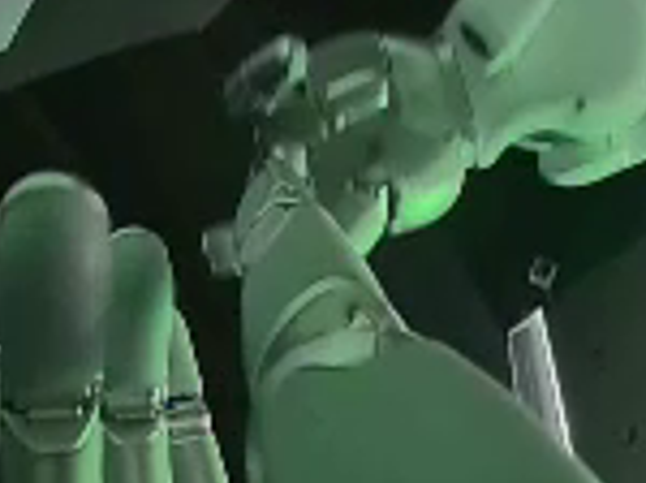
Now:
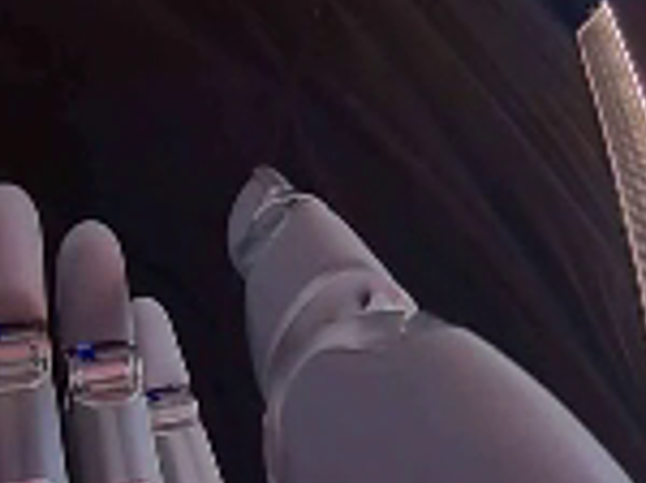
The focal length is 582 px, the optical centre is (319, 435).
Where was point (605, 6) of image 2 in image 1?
[538, 315]
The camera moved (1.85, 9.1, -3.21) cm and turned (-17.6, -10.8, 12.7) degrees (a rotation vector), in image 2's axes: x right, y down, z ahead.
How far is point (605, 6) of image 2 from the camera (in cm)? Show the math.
Same point in image 1: (538, 315)
Lens distortion: too large to triangulate
Estimated depth ≈ 267.6 cm
